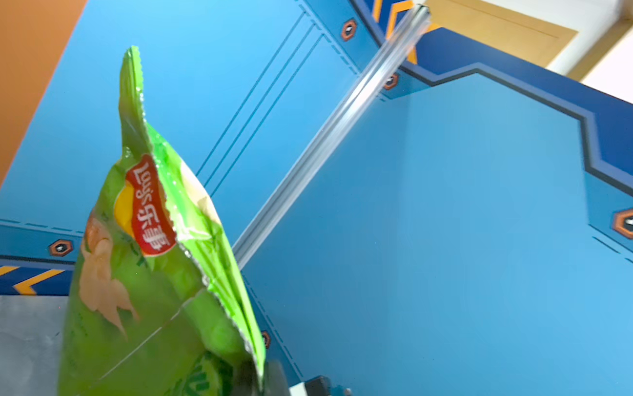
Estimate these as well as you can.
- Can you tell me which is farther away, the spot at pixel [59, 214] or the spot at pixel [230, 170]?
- The spot at pixel [230, 170]
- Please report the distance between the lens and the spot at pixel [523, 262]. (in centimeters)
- 64.0 centimeters
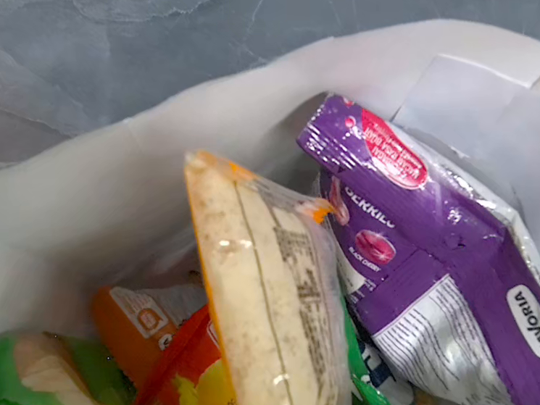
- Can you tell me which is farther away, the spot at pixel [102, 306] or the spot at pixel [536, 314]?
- The spot at pixel [102, 306]
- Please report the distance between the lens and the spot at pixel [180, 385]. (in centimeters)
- 22.3 centimeters
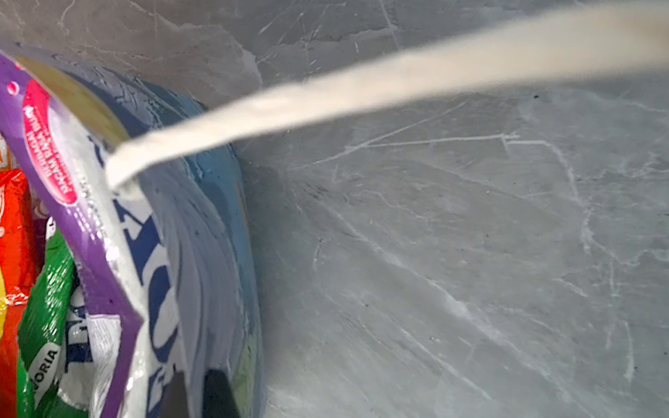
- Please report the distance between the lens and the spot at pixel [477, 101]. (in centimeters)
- 33.4 centimeters
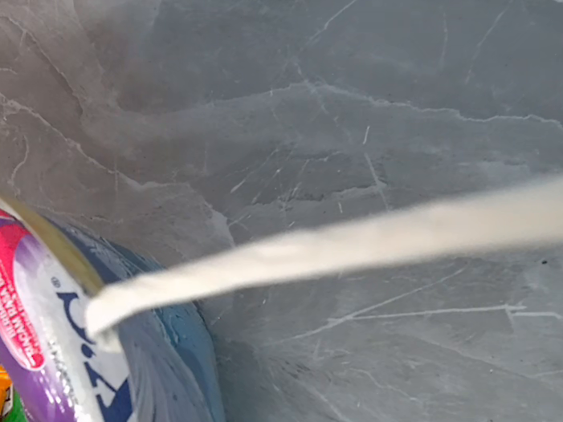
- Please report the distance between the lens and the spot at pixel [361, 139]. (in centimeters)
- 36.7 centimeters
